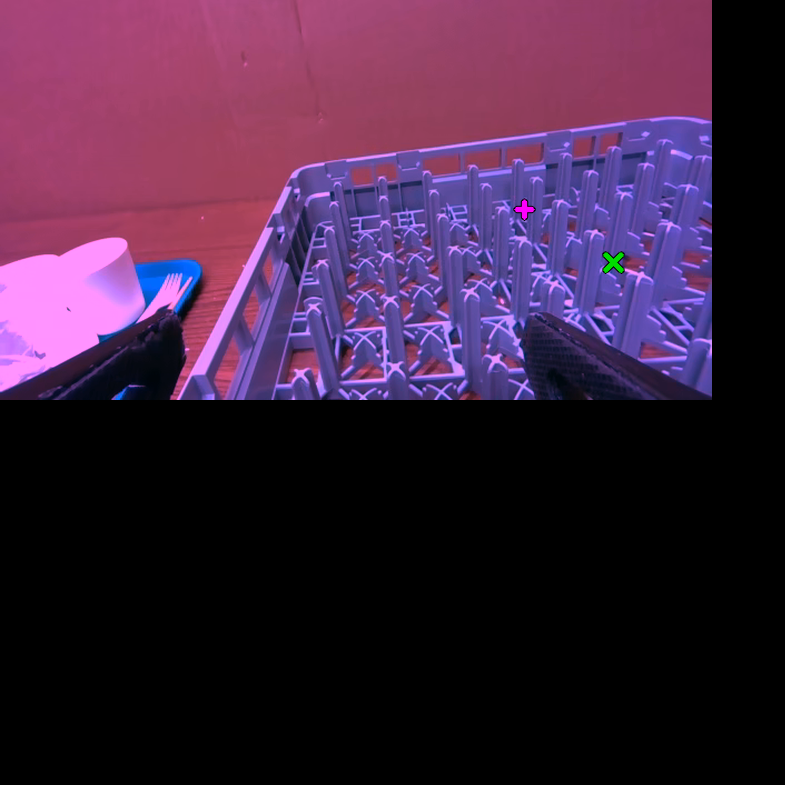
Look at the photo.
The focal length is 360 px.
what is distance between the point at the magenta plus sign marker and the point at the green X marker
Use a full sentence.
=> Taking depth into account, the point at the magenta plus sign marker and the point at the green X marker are 13.1 centimetres apart.
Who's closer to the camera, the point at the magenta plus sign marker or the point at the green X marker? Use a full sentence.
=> The point at the magenta plus sign marker and the point at the green X marker differ in depth, and the closer of them is the point at the green X marker.
